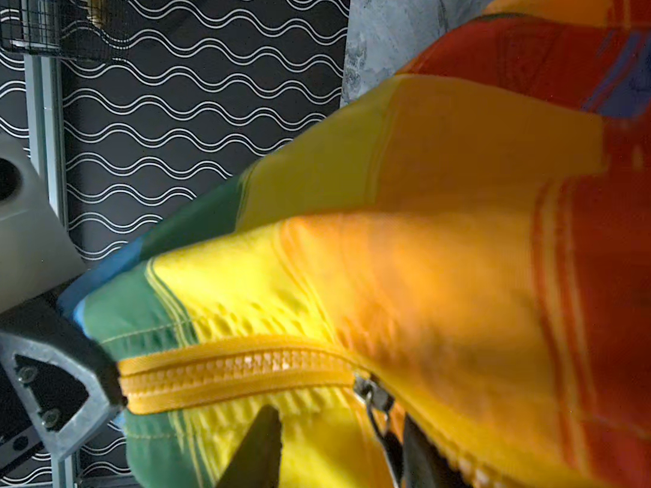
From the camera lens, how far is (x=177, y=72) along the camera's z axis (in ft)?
1.815

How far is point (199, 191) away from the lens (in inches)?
24.18

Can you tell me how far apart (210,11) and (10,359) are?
19.82 inches

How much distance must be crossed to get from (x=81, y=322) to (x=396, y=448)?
121mm

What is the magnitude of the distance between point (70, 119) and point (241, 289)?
0.573m

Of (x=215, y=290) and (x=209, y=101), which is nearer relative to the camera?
(x=215, y=290)

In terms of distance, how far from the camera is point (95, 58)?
52.4cm

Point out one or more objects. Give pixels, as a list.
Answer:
- single orange zipper [236, 370]

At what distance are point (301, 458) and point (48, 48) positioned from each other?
580mm

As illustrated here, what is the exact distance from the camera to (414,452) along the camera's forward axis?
0.268 ft

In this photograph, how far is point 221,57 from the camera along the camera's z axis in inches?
21.94

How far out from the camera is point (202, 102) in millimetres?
573

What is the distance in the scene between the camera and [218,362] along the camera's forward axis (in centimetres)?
11.9

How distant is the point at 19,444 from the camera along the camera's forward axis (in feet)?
0.608

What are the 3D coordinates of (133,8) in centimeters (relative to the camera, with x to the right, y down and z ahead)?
(-25.5, -29.5, 51.7)

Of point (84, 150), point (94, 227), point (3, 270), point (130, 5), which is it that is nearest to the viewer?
point (3, 270)

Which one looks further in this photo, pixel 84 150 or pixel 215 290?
pixel 84 150

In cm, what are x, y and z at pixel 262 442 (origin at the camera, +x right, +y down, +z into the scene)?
(-1.2, 3.5, 8.3)
